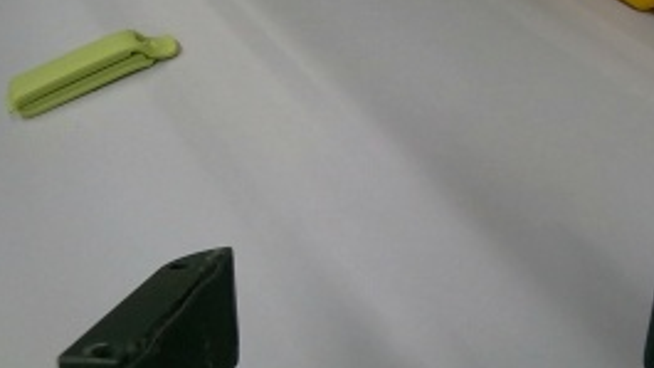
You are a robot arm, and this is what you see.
> What's the green clip's width in inches? Number only.
0.6
> Figure out the length of the green clip. I need it in inches. Number only.
2.6
